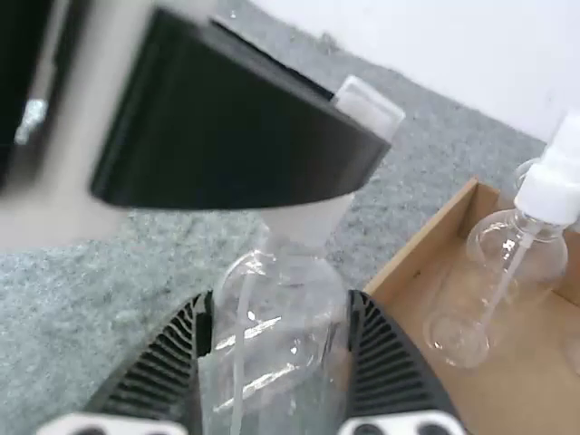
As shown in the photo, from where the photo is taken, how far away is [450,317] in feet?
0.797

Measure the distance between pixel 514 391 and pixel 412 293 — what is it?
0.075 m

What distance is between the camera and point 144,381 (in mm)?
89

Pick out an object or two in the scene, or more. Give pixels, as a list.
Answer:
- clear bottle (273, 317)

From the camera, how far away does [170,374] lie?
9.4 cm

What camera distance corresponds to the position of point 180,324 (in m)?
0.112

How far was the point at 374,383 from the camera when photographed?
3.56 inches

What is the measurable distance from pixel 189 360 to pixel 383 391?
0.047 meters

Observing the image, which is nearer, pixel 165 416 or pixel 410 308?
pixel 165 416

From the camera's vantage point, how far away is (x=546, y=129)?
434 mm

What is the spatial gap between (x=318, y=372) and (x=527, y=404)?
15.6 cm

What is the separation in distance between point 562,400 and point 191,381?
0.732ft

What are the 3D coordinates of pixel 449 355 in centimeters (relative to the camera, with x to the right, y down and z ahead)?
(8.7, 7.9, 23.5)

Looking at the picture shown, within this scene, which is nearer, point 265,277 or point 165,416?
point 165,416

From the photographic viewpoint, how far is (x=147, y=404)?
0.084 m

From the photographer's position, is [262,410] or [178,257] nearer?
[262,410]

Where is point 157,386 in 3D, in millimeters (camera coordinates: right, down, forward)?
(-31, 37, 89)

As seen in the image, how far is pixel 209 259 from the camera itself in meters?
0.261
